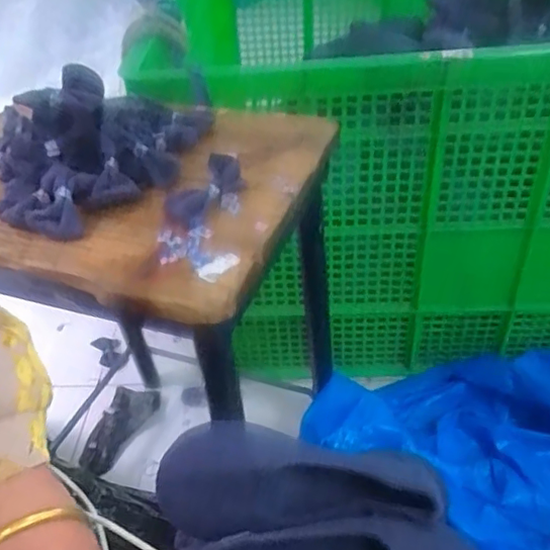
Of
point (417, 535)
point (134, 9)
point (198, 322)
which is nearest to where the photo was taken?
point (198, 322)

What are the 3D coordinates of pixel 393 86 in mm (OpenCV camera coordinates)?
(133, -211, 676)

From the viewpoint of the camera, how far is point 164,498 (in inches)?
18.79

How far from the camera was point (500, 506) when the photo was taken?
78.4cm

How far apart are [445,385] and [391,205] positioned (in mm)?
343

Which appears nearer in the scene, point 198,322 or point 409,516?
point 198,322

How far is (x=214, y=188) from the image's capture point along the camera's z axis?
48.4 cm

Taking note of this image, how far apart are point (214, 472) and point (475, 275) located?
0.545 m

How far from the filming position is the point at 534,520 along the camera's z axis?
0.775 meters

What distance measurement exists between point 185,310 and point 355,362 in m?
0.659

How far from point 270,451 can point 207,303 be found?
0.521 feet

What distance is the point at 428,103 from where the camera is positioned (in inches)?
27.30

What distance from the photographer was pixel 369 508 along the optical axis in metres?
0.495

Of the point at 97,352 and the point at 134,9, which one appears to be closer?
the point at 97,352

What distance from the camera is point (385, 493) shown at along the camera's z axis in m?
0.495

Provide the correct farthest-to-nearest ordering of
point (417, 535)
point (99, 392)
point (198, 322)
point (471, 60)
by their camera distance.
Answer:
1. point (99, 392)
2. point (471, 60)
3. point (417, 535)
4. point (198, 322)

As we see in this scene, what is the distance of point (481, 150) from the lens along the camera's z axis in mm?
737

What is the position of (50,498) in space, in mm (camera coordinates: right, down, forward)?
(-98, 98, 254)

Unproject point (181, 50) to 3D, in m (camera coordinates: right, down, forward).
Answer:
(-0.127, -0.305, 0.820)

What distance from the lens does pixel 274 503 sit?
0.481 meters

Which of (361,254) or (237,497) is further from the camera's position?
(361,254)

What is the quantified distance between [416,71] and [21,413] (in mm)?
554

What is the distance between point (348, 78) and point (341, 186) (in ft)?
0.482
